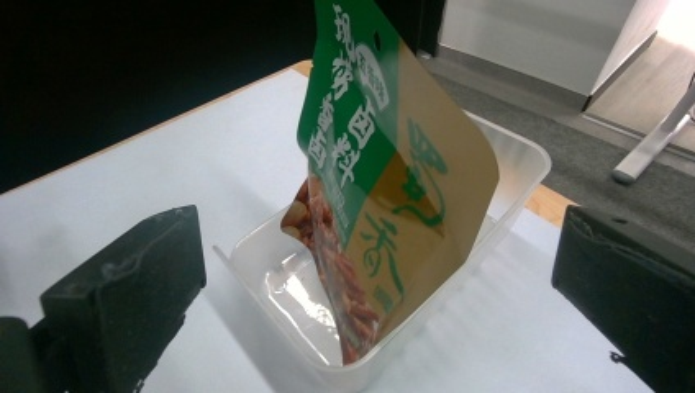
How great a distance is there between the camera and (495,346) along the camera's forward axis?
266 millimetres

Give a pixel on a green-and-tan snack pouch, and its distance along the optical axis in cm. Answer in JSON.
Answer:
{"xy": [386, 172], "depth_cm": 16.0}

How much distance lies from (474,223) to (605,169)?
148.4cm

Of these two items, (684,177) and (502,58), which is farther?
(502,58)

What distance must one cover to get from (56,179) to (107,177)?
2.47 inches

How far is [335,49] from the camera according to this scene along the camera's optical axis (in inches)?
7.76

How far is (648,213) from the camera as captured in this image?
1.142 m

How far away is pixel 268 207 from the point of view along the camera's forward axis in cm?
37.4

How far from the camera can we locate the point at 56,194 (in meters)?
0.401

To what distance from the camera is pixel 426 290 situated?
14.4cm

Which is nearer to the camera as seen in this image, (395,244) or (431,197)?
(431,197)

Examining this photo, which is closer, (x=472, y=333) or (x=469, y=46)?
(x=472, y=333)

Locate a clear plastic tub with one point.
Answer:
[505, 176]

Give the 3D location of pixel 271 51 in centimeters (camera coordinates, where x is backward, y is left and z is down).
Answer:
(-124.5, 26.5, -50.7)

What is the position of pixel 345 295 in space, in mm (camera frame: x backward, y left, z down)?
(-224, 1, 63)

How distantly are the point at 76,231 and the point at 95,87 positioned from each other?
747 mm

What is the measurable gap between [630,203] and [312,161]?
4.400 feet

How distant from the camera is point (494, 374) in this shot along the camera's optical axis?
254 mm

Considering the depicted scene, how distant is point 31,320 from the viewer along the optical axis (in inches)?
11.90
